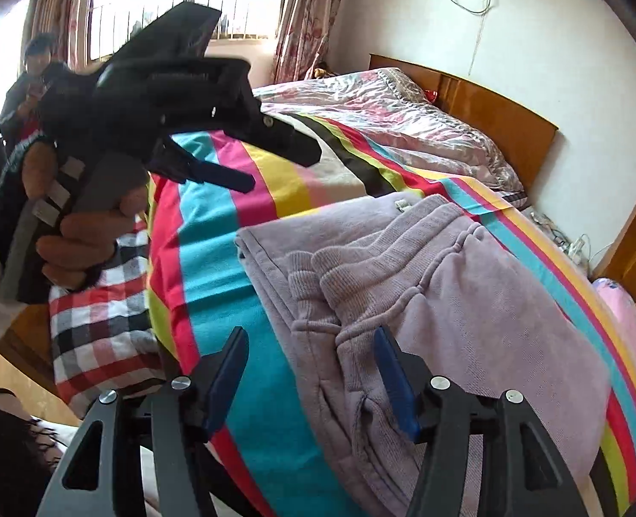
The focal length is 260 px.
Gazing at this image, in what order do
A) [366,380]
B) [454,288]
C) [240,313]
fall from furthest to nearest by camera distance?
1. [240,313]
2. [454,288]
3. [366,380]

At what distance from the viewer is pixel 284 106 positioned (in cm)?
119.2

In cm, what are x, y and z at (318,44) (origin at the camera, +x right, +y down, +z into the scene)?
(1.2, -172.0, 160.0)

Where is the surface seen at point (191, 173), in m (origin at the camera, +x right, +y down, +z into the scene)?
(-0.104, -0.071, 0.192)

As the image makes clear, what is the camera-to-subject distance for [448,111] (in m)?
1.361

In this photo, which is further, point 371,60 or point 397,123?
point 371,60

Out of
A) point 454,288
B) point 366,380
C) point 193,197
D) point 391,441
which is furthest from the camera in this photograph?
point 193,197

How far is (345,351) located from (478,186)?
0.489m

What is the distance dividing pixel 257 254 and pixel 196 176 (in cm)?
8.6

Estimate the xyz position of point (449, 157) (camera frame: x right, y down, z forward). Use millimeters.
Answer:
(571, -442, 983)

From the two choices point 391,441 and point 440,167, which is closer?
point 391,441

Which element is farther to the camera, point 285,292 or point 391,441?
point 285,292

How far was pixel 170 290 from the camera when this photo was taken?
7.76 inches

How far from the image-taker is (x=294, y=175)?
1.058 feet

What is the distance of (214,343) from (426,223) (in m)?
0.188

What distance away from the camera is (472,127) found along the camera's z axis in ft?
4.137

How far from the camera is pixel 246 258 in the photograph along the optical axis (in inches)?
8.00

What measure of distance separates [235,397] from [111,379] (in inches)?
13.43

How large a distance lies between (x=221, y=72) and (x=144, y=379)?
0.449 meters

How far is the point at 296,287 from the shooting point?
0.562 ft

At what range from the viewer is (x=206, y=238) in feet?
0.799

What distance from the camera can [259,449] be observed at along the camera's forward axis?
0.125 meters

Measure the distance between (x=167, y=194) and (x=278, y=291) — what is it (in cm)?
25.3
